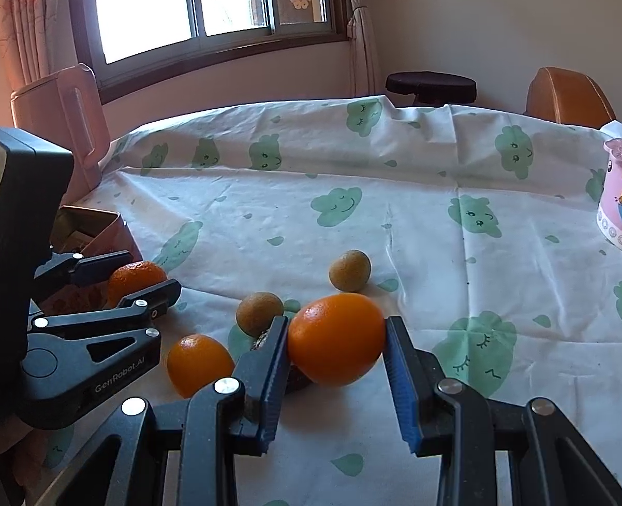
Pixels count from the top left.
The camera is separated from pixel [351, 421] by 136 mm.
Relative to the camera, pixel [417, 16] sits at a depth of 1752 mm.
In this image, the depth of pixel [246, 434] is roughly 64 mm.
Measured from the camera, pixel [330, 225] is 263 mm away.
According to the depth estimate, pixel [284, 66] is 1594 mm from the camera.
